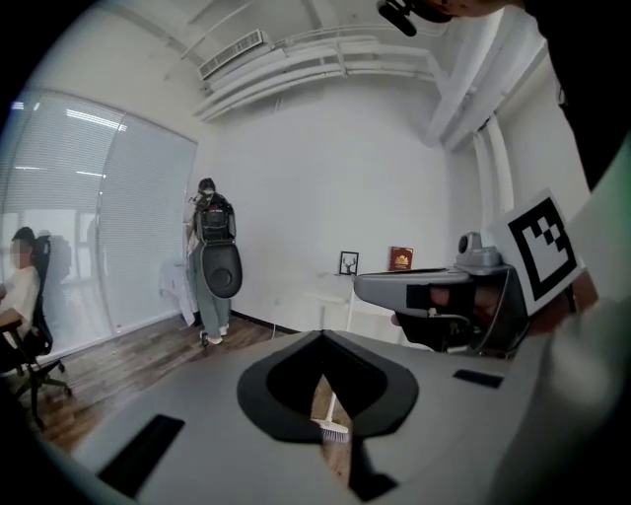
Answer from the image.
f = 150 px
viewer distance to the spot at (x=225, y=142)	158.8 cm
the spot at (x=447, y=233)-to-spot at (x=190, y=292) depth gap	19.3 cm
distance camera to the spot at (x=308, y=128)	124.8 cm
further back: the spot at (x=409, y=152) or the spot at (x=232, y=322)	The spot at (x=232, y=322)
